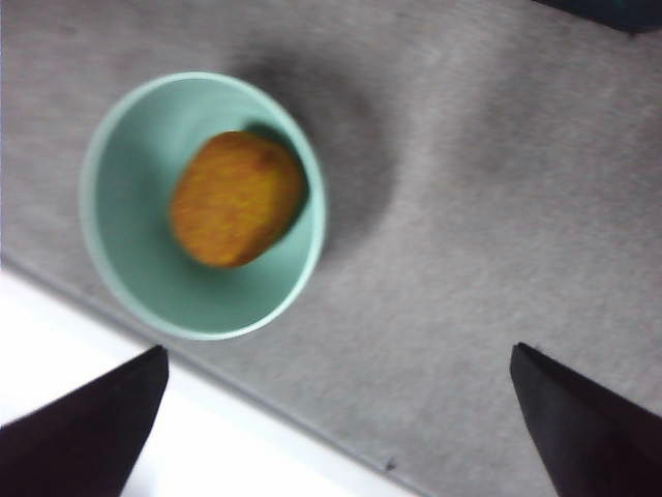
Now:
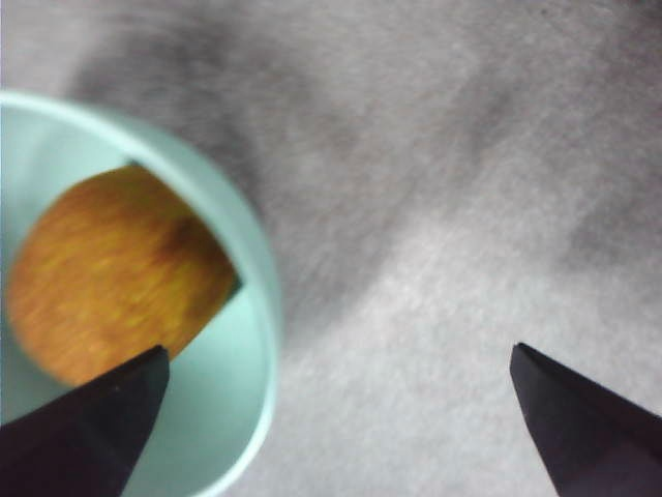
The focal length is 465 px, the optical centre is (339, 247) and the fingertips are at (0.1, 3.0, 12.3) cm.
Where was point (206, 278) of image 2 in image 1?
[284, 182]
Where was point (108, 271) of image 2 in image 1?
[230, 174]
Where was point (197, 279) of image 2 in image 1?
[279, 181]
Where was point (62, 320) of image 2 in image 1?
[201, 208]
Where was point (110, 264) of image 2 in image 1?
[231, 170]
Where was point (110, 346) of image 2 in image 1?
[228, 222]
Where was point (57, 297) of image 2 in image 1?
[200, 194]
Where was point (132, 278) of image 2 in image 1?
[243, 178]
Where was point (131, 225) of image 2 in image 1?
[244, 149]
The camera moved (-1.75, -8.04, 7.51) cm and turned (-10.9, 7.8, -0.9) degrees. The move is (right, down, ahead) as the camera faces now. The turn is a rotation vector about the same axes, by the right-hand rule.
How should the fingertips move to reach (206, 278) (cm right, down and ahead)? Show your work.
Match in image 1: (284, 182)
Lens distortion: small
Corrected for the turn = (284, 182) rotated by (10.9, -7.8, 0.9) degrees = (216, 84)
Disparity in y = 84 - 278 = -194 px
Pixels from centre = 84 - 247 = -163 px
Depth = (focal length · move down - pixels from centre · move ahead) / disparity = (465 · (-8.04) - (-163) · 7.51) / (-194) = (-3738.6 - (-1224.13)) / (-194) = -2514.47 / (-194) = 13.0 cm
Right of the camera = (x - centre x) · depth / focal length = (206 - 339) · 13.0 / 465 = -3.7 cm
Down from the camera = (y - centre y) · depth / focal length = (278 - 247) · 13.0 / 465 = 0.9 cm
Offset = (right, down, depth) - fingertips = (-3.7, 0.9, 13.0) - (0.1, 3.0, 12.3) = (-3.8, -2.1, 0.7) cm
If I closed now, would that point be between the fingertips? maybe
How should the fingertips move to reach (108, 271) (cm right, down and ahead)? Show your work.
Match in image 1: (230, 174)
Lens distortion: small
Corrected for the turn = (230, 174) rotated by (10.9, -7.8, 0.9) degrees = (155, 71)
Disparity in y = 71 - 271 = -200 px
Pixels from centre = 71 - 247 = -176 px
Depth = (focal length · move down - pixels from centre · move ahead) / disparity = (465 · (-8.04) - (-176) · 7.51) / (-200) = (-3738.6 - (-1321.76)) / (-200) = -2416.84 / (-200) = 12.1 cm
Right of the camera = (x - centre x) · depth / focal length = (108 - 339) · 12.1 / 465 = -6.0 cm
Down from the camera = (y - centre y) · depth / focal length = (271 - 247) · 12.1 / 465 = 0.6 cm
Offset = (right, down, depth) - fingertips = (-6.0, 0.6, 12.1) - (0.1, 3.0, 12.3) = (-6.1, -2.4, -0.2) cm
If I closed now, would that point be between the fingertips? no
